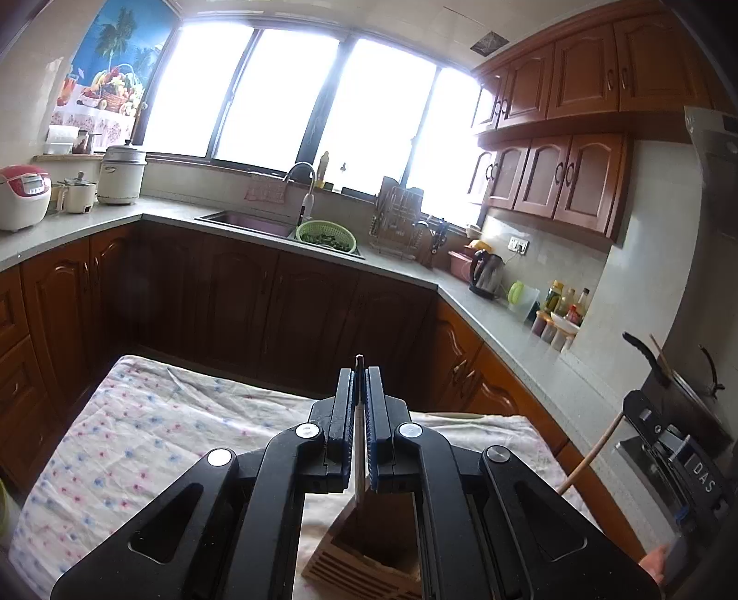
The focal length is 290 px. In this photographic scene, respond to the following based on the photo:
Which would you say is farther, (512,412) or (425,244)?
(425,244)

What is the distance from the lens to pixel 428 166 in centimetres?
181.1

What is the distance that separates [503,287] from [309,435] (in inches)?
67.59

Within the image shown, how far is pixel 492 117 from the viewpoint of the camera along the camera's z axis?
127.7cm

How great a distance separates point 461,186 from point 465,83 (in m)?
0.865

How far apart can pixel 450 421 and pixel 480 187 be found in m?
1.526

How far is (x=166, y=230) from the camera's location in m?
0.995

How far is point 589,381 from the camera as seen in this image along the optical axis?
0.699 m

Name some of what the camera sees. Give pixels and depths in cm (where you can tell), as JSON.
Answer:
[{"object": "thin metal utensil", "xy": [359, 457]}, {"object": "kettle", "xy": [486, 274], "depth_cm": 136.2}, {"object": "table run dark wood cabinets", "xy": [240, 295], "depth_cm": 117.2}, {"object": "flowered cloth", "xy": [152, 416], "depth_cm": 26.3}, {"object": "green colander", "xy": [327, 236], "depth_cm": 144.4}, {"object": "grey counter", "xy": [490, 309]}]

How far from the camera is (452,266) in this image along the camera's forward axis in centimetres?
169.2

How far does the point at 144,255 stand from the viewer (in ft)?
3.333

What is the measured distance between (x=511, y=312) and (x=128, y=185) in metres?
1.979

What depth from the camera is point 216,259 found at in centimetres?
109.2

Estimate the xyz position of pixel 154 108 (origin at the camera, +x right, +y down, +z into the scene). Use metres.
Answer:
(-1.547, -1.424, 1.282)

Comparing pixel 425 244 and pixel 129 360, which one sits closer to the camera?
pixel 129 360

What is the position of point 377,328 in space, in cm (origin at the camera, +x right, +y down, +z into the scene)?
(3.8, 13.2, 131.7)

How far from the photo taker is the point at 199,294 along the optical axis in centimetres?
113.8

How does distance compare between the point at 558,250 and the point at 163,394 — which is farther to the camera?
the point at 558,250
